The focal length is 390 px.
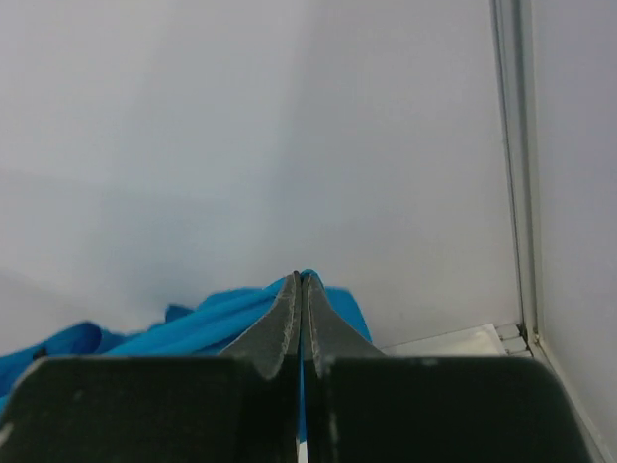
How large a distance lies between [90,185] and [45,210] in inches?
3.74

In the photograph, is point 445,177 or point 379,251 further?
point 379,251

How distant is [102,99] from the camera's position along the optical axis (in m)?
0.48

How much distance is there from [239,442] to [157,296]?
0.72 metres

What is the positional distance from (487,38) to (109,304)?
28.55 inches

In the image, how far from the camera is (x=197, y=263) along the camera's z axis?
646 mm

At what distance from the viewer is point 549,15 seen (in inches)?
14.75

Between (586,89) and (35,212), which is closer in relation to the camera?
(586,89)

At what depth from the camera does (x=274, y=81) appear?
1.538 feet

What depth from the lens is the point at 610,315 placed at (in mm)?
427

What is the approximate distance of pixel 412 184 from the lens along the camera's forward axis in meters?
0.55

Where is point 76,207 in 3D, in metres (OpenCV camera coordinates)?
(-0.351, -0.037, 0.580)

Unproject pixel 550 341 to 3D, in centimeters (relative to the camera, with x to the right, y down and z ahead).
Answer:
(41.4, 18.9, 65.5)

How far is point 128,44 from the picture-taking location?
17.49 inches

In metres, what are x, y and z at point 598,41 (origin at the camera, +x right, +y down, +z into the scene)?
(0.240, -0.157, 0.317)

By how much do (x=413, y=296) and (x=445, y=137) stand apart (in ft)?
0.98

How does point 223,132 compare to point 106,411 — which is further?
point 223,132

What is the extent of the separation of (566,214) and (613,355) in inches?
6.81

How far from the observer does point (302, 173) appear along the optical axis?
54.3 cm

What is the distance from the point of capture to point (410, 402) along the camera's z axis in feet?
0.10

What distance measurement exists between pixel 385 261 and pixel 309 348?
57.1 cm

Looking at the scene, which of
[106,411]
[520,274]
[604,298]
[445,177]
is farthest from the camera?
[520,274]

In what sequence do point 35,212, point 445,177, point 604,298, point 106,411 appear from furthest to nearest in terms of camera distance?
point 35,212, point 445,177, point 604,298, point 106,411
